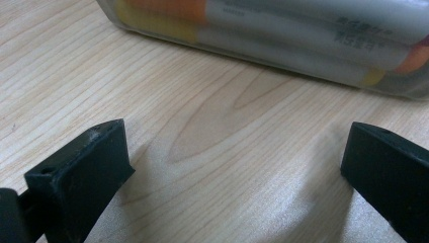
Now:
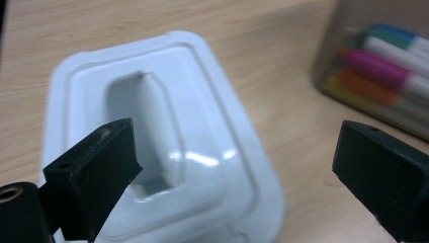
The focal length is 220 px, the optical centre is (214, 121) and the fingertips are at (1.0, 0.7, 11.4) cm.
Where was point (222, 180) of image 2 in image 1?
out of view
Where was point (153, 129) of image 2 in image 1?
out of view
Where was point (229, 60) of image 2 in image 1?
out of view
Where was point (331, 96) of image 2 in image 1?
[140, 34]
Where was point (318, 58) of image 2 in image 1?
out of view
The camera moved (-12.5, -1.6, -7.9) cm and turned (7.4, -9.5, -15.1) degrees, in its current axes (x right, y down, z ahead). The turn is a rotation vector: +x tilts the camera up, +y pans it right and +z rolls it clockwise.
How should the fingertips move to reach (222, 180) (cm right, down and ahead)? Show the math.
In image 1: out of view, so can't triangulate
Estimated depth: about 17.3 cm
Right of the camera = (x - centre x) * depth / focal length = (222 - 214) * 17.3 / 220 = 0.6 cm
Down from the camera = (y - centre y) * depth / focal length = (180 - 121) * 17.3 / 220 = 4.6 cm
From the fingertips = (right, down, depth) - fingertips = (0.6, 4.6, 17.3) - (1.0, 0.7, 11.4) = (-0.4, 3.9, 5.9) cm
Between the fingers? no
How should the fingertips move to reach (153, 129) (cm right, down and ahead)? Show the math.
In image 1: out of view, so can't triangulate
Estimated depth: about 19.9 cm
Right of the camera = (x - centre x) * depth / focal length = (153 - 214) * 19.9 / 220 = -5.5 cm
Down from the camera = (y - centre y) * depth / focal length = (129 - 121) * 19.9 / 220 = 0.7 cm
From the fingertips = (right, down, depth) - fingertips = (-5.5, 0.7, 19.9) - (1.0, 0.7, 11.4) = (-6.5, 0.0, 8.5) cm
Between the fingers? no
